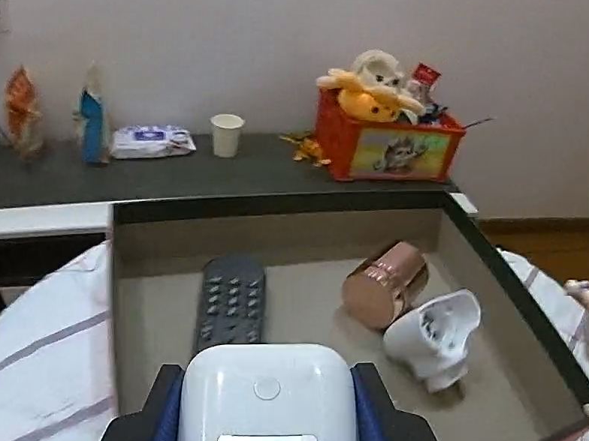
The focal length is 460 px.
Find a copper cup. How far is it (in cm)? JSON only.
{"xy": [380, 290], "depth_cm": 30.4}
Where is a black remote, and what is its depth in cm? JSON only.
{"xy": [230, 297], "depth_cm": 31.0}
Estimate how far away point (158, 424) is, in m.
0.094
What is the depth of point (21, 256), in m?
0.858
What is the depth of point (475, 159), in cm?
144.7
